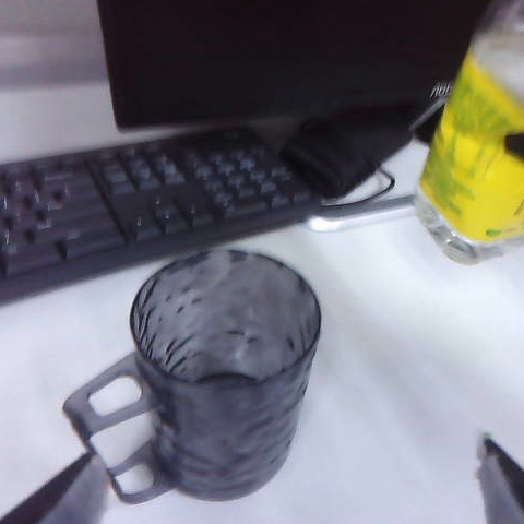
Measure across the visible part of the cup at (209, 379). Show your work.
Physical size: about 13.0 cm
Edge pixels: (127, 502), (285, 266)
Apparent size = sqrt((285 - 127)^2 + (502 - 266)^2) = 284 px
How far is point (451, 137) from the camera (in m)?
0.22
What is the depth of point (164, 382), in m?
0.18
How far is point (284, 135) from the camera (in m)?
0.46
